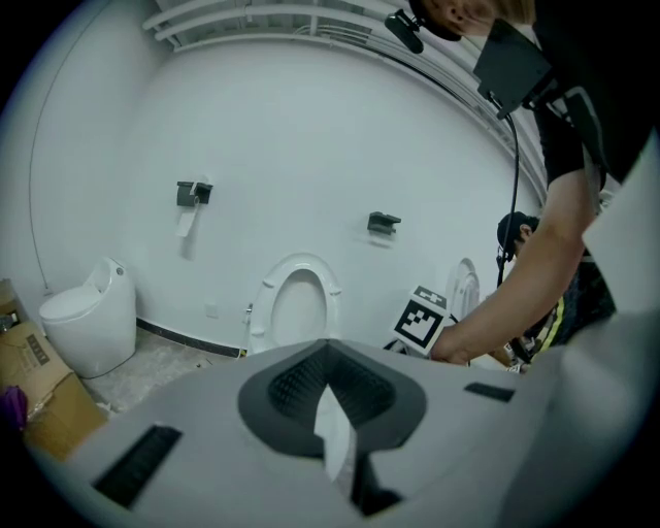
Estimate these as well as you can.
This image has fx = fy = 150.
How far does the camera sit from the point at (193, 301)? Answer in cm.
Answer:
The depth is 81.3 cm.
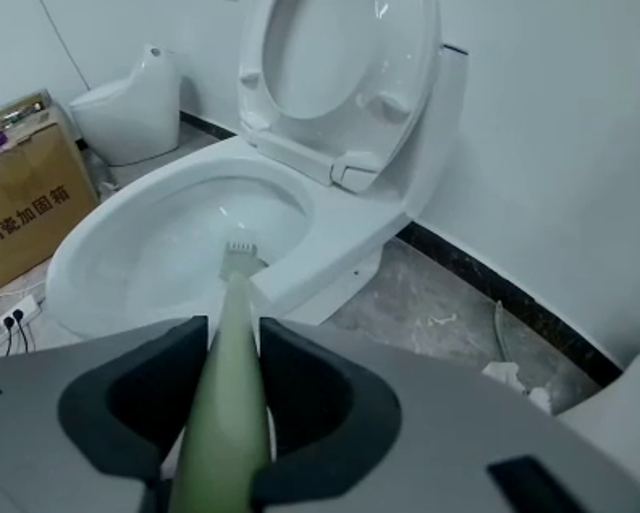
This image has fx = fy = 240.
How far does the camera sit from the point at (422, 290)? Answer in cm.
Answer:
The depth is 77.3 cm.
